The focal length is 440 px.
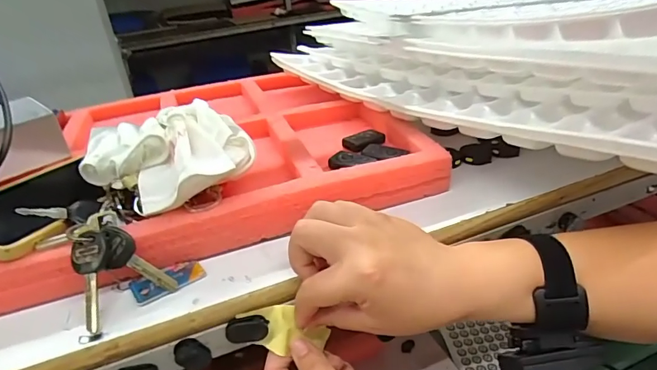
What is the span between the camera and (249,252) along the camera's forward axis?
0.345 metres

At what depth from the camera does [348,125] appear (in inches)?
19.62

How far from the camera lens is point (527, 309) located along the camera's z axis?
0.967ft

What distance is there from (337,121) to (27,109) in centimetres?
33.6

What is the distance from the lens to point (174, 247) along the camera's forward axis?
32.5cm

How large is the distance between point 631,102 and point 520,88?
0.085 meters

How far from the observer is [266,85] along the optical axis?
626mm

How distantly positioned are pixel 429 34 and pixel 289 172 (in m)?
0.197

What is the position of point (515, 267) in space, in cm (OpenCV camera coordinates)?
(12.8, 5.6, 30.0)

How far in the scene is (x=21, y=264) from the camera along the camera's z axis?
29.3 centimetres

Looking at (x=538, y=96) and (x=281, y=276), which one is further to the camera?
(x=538, y=96)

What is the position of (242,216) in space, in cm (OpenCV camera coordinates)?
(-6.5, 2.4, 33.3)

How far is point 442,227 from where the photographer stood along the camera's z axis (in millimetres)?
352

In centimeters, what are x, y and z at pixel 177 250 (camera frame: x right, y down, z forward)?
(-11.3, 4.9, 32.7)

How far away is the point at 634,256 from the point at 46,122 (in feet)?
1.655

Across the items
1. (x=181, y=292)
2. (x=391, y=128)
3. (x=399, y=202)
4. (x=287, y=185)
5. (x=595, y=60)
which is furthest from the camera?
(x=391, y=128)

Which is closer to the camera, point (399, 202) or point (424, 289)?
point (424, 289)

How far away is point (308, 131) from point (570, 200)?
27.0 centimetres

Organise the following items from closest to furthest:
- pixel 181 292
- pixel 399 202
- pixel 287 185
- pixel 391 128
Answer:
pixel 181 292, pixel 287 185, pixel 399 202, pixel 391 128

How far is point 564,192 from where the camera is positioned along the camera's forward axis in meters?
0.383

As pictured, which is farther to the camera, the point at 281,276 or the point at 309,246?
the point at 281,276

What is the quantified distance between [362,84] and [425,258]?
0.299 m

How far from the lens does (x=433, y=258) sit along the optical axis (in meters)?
0.295
